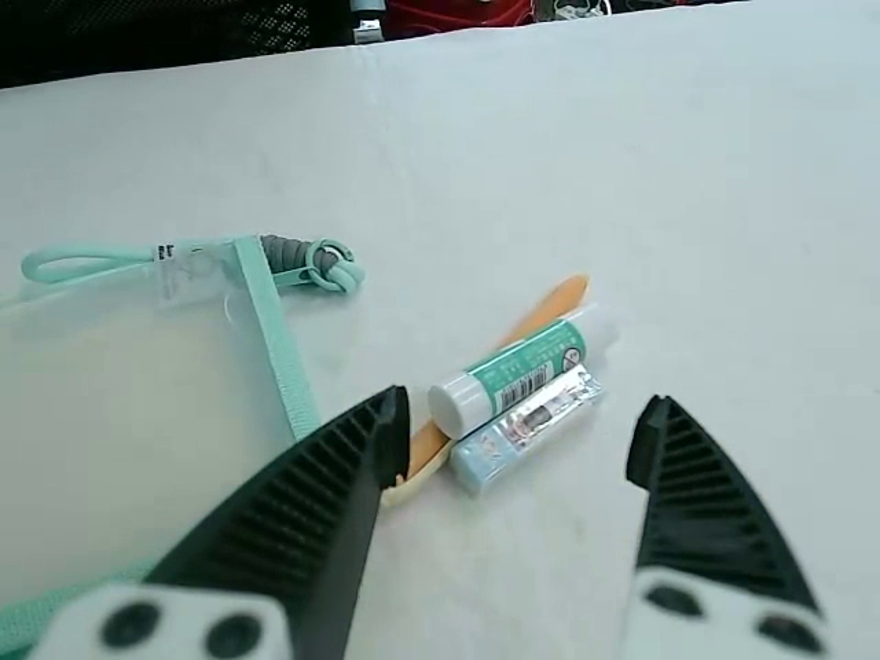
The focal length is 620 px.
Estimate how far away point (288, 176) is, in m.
0.316
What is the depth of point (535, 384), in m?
0.219
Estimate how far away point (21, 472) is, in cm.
21.0
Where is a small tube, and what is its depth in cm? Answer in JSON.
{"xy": [492, 450], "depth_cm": 20.5}
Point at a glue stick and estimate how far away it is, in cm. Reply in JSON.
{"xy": [475, 395], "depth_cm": 20.4}
